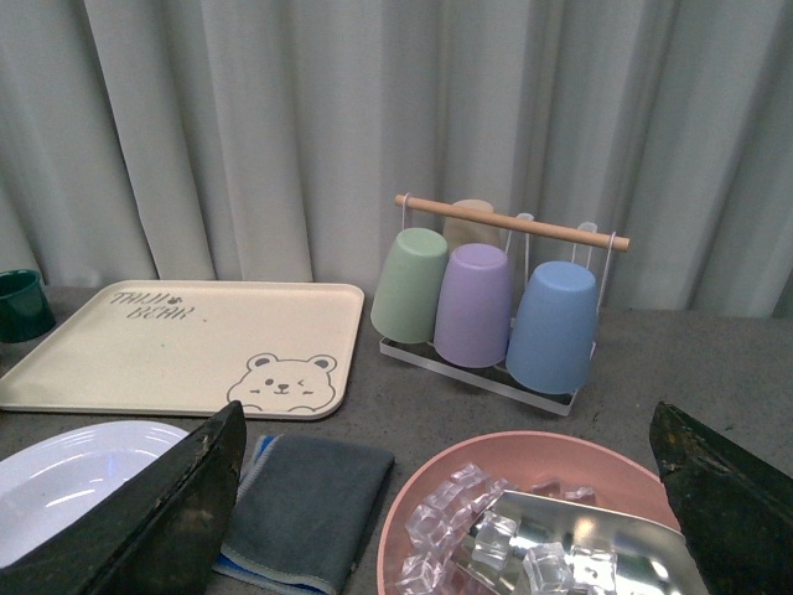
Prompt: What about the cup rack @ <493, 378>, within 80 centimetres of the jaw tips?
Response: yes

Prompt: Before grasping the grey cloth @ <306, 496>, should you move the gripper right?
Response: no

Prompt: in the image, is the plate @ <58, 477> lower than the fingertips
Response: yes

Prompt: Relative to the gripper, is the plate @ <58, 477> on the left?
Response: yes

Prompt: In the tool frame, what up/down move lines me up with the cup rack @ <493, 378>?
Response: 26.7 centimetres down

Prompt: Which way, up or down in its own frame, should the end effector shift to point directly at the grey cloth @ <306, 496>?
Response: down

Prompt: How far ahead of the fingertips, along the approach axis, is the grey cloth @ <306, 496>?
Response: about 19.1 centimetres

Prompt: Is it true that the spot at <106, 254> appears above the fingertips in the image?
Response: yes

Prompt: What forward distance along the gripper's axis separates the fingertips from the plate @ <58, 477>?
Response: about 20.8 centimetres

